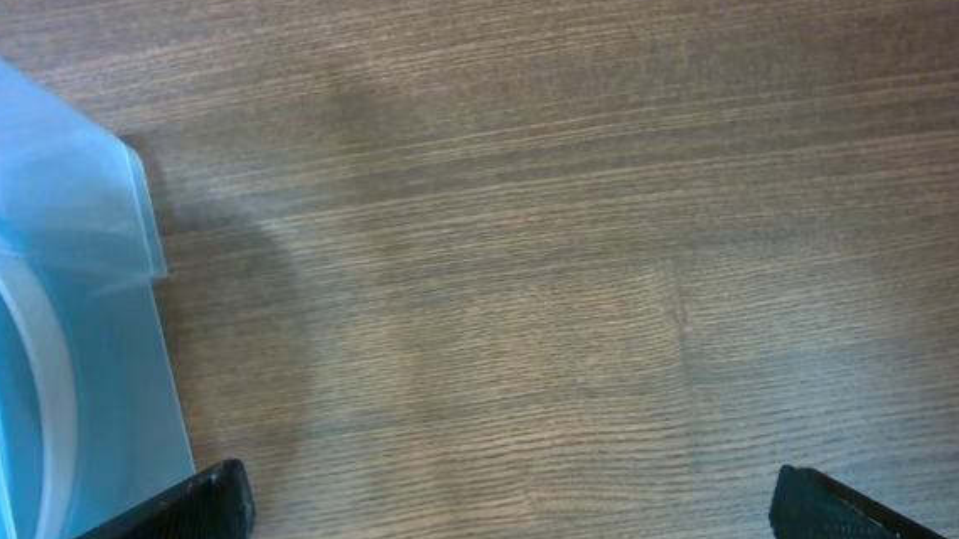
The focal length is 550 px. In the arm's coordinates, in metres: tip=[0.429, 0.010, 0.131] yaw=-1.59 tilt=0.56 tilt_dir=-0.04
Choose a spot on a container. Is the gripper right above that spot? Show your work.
Container: pixel (90, 445)
Going straight down, the gripper lands at: (522, 414)
Error right in the image ≈ -0.141 m
Error up in the image ≈ -0.006 m
Image right, in the arm's axes = (cos(yaw), sin(yaw)) = (cos(-1.59), sin(-1.59)) = (-0.019, -1.000)
Image up, in the arm's axes = (-sin(yaw), cos(yaw)) = (1.000, -0.019)
Move = error right × image right + error up × image up = -0.141 × (-0.019, -1.000) + (-0.006) × (1.000, -0.019) = (-0.003, 0.141) m
New position = tip + move = (0.429, 0.010) + (-0.003, 0.141) = (0.426, 0.151) m
Distance to move = √((-0.003)² + 0.141²) = 0.141 m
Lined up (within 0.02 m)? 0.141 ≥ 0.02, so no
